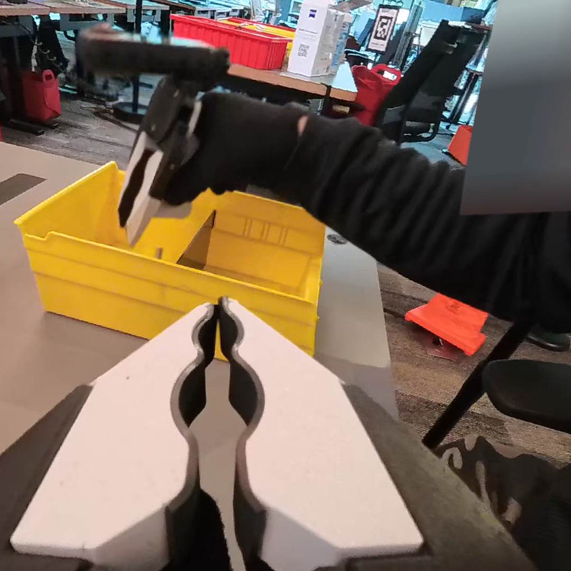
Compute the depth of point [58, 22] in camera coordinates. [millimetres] 3026 millimetres
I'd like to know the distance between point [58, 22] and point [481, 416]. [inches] 138.1 inches
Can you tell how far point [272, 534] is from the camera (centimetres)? 6.4 centimetres
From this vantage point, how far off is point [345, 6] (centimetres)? 192.5 centimetres
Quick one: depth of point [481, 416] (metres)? 1.549 metres
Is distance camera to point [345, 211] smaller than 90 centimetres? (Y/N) Y
